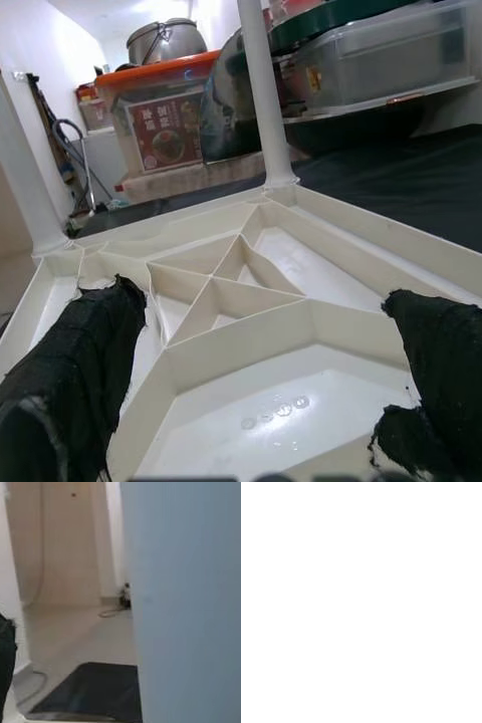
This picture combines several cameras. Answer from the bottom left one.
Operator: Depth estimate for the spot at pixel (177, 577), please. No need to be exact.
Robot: Maybe 7 cm.
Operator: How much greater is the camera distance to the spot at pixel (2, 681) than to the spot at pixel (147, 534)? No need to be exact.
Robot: 2 cm.
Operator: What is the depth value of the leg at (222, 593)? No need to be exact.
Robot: I'd say 7 cm.
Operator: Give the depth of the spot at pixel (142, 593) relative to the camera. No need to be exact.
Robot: I'd estimate 8 cm.
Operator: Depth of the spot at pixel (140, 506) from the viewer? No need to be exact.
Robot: 7 cm or so.
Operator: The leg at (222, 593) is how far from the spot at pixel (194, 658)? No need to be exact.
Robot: Straight line: 1 cm.
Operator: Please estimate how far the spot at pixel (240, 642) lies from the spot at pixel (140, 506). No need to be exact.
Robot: My estimate is 3 cm.
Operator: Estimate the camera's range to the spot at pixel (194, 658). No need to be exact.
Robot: Around 7 cm.
